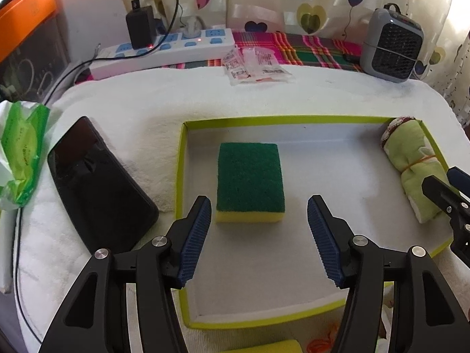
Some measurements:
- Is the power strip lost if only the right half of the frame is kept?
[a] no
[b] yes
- b
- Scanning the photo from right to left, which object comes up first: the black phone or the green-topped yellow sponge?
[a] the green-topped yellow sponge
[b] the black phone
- a
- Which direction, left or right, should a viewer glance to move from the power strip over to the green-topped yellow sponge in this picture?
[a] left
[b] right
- b
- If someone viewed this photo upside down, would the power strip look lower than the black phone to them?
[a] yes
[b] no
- a
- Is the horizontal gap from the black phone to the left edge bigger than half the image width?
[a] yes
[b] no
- b
